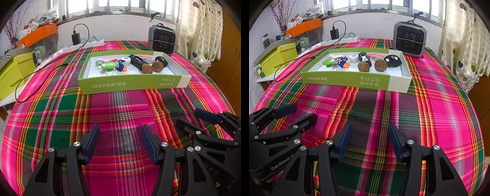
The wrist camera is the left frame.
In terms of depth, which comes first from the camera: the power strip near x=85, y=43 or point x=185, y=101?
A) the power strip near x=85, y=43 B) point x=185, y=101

B) point x=185, y=101

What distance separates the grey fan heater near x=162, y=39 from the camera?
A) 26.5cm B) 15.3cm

A) 26.5cm

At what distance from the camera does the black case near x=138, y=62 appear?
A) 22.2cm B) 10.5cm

A) 22.2cm

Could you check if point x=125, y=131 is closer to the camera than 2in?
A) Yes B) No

B) No

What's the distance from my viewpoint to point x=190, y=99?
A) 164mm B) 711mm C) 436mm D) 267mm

A) 164mm

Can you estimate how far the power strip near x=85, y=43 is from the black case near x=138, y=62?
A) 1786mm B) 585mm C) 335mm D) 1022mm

C) 335mm

